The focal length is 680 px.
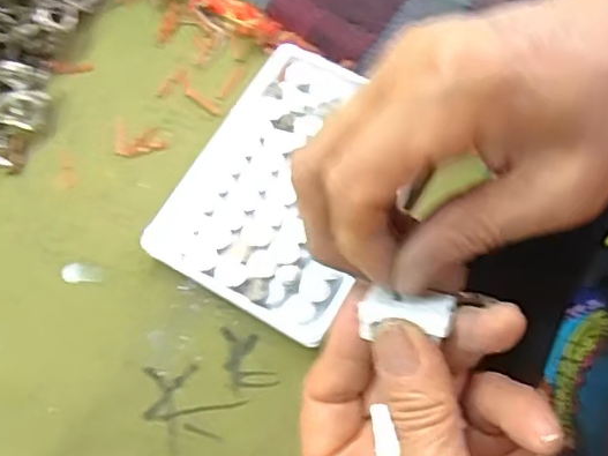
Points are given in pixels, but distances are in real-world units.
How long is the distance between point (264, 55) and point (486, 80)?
213 mm

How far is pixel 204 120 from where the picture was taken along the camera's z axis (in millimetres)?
352

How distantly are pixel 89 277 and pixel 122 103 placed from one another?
0.319ft

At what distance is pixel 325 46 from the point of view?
13.82 inches

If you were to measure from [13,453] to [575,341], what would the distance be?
1.000ft

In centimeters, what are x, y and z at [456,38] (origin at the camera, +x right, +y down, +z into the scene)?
(3.9, -4.9, 17.6)

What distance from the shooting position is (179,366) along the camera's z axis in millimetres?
306

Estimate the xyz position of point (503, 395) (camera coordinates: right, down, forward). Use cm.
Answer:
(6.3, 5.3, 21.8)

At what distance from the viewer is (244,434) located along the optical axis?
0.962 feet

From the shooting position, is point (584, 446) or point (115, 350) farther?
point (584, 446)

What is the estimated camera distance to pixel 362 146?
0.611 ft

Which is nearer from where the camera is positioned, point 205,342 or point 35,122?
point 205,342

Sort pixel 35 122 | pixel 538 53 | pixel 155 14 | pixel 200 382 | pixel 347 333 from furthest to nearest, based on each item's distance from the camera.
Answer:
pixel 155 14 > pixel 35 122 > pixel 200 382 > pixel 347 333 > pixel 538 53

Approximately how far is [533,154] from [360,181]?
0.05 m

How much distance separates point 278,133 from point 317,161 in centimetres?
13.8

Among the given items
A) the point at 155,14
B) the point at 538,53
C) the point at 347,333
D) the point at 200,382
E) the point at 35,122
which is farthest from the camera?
the point at 155,14

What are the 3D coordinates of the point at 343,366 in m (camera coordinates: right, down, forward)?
(0.013, 0.046, 0.226)

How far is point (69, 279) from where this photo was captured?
323mm

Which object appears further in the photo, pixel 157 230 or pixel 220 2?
pixel 220 2

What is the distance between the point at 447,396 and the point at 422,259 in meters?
0.04

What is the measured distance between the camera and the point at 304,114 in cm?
33.8

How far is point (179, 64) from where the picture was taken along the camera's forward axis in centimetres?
36.8

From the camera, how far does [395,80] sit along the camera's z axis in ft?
0.61
